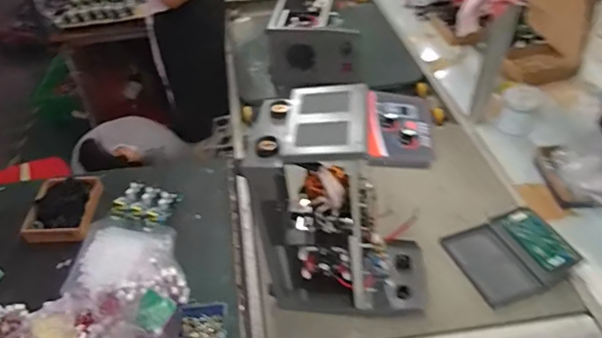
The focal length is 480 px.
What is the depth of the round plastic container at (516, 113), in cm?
125.7
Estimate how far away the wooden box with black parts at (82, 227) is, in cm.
114.6
